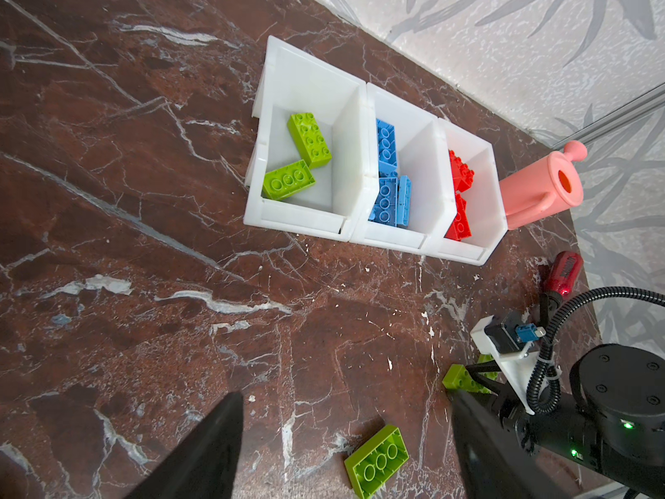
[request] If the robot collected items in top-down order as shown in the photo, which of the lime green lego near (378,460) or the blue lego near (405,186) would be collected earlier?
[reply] The blue lego
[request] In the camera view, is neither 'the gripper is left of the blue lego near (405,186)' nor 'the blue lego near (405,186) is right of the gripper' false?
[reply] Yes
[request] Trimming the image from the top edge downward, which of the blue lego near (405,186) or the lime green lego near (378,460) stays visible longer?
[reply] The lime green lego
